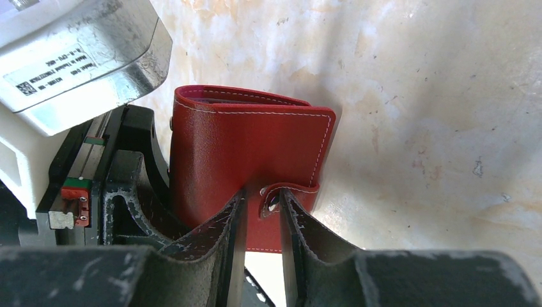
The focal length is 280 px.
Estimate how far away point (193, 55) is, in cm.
23.3
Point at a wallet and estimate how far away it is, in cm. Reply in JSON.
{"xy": [251, 137], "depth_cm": 12.8}
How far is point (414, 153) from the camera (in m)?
0.110
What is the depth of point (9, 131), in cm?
7.5
